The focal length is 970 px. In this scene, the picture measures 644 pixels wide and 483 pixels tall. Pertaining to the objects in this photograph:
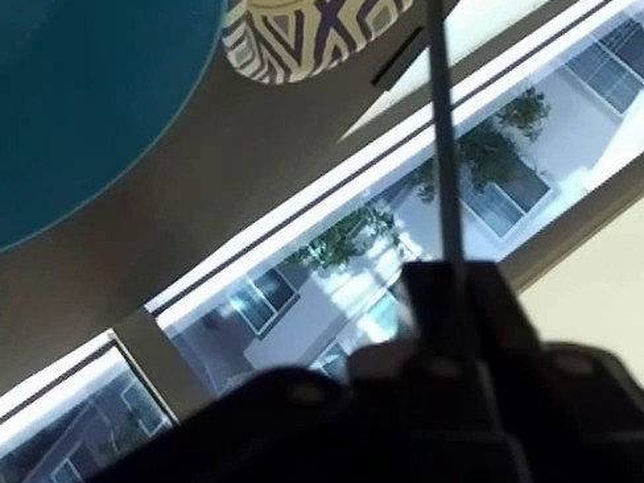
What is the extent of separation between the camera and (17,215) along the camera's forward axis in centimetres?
37.5

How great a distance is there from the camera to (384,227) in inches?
49.15

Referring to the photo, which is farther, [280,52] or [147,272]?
[147,272]

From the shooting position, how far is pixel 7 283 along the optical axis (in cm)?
52.2

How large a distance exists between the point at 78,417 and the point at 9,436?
3.10 inches

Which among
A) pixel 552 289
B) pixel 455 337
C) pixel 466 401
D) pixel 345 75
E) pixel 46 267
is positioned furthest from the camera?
pixel 552 289

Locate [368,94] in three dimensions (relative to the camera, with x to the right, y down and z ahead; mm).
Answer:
(31, -99, 647)

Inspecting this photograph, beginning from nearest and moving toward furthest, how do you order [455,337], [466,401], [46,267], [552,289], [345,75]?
1. [466,401]
2. [455,337]
3. [46,267]
4. [345,75]
5. [552,289]

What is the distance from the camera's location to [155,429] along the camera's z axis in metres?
1.092

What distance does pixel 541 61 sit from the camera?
4.361ft

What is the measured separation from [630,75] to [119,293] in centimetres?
96.5

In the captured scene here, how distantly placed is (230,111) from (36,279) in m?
0.145

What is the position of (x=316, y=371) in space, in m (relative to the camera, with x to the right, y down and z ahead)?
(-0.001, 0.016, 0.124)

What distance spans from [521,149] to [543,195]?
75 mm

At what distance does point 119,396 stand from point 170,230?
56.6 centimetres

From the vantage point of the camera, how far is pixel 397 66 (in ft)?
2.095

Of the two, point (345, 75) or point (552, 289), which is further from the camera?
point (552, 289)

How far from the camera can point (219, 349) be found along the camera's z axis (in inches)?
44.77

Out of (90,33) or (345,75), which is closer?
(90,33)

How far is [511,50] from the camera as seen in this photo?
1.243 meters

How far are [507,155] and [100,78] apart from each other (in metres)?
0.986

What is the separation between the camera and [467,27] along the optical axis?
1.157m

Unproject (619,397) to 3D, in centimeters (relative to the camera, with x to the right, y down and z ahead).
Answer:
(3.7, 1.9, 12.4)
